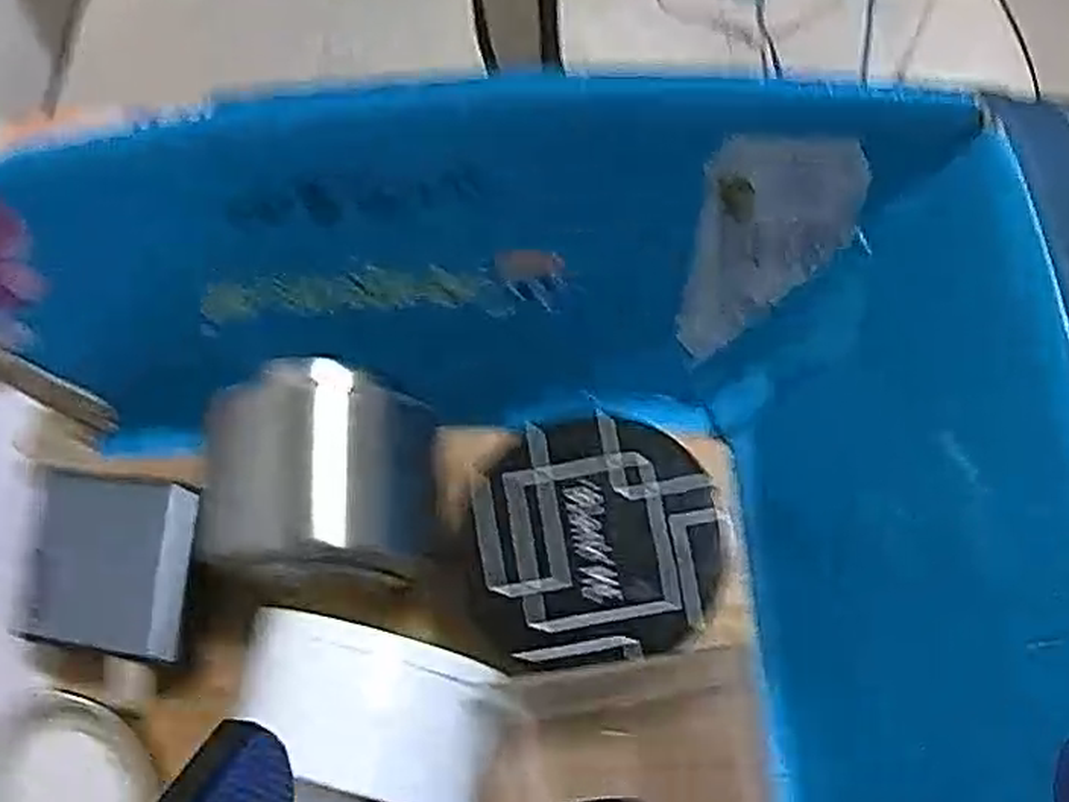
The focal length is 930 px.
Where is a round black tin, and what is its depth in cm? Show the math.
Location: (595, 549)
Opposite edges: (476, 558), (725, 520)
Size in the image = sqrt((725 - 476)^2 + (558 - 520)^2) = 252 px
Real size ≈ 6.9 cm
Distance from the camera = focal length * real size / size in the image = 930 * 6.9 / 252 = 25.5 cm
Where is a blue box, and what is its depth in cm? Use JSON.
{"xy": [907, 486], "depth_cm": 22.9}
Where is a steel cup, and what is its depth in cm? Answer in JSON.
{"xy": [315, 471], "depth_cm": 22.5}
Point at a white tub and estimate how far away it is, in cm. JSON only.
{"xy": [383, 716], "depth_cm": 20.7}
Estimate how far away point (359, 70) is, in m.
0.71
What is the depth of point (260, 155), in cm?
20.6
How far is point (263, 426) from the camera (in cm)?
22.7
